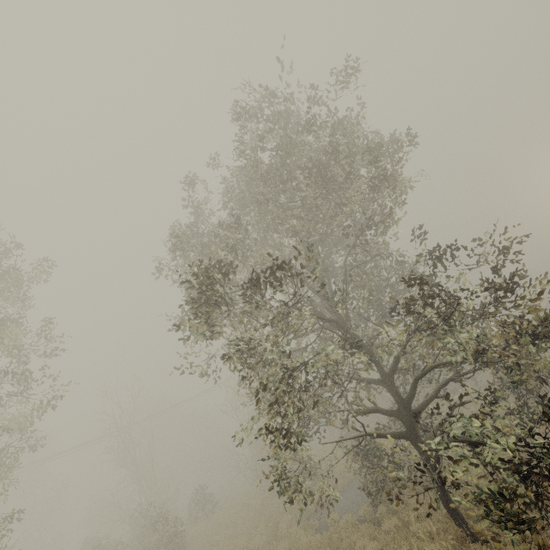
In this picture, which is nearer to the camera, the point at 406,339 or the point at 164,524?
the point at 406,339

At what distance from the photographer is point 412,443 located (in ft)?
28.0

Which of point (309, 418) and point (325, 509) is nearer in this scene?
point (309, 418)

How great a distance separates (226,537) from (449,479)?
14.8 m

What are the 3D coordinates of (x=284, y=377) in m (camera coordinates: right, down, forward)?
(0.23, 2.44, 6.54)

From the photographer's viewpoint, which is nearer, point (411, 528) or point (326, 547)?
point (411, 528)

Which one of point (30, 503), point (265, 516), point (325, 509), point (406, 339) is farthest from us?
point (30, 503)

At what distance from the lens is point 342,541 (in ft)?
37.1

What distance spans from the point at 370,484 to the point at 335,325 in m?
7.39

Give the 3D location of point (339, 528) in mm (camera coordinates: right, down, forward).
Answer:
(2837, 11103, 12023)

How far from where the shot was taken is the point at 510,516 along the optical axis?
15.5ft

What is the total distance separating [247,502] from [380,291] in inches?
848

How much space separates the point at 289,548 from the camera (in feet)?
41.0

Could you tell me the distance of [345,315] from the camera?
10.3 m

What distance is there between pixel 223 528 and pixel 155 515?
215 inches

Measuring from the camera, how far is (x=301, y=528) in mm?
13719

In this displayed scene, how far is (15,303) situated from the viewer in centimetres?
1116

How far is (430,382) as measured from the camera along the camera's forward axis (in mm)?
10930

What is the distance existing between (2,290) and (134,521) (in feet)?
81.1

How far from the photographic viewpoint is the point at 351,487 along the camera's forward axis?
16656mm

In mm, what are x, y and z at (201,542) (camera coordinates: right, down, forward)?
(-5018, 18282, 18781)

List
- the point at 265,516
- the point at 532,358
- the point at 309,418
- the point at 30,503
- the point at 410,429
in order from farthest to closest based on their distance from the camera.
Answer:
the point at 30,503 → the point at 265,516 → the point at 309,418 → the point at 410,429 → the point at 532,358
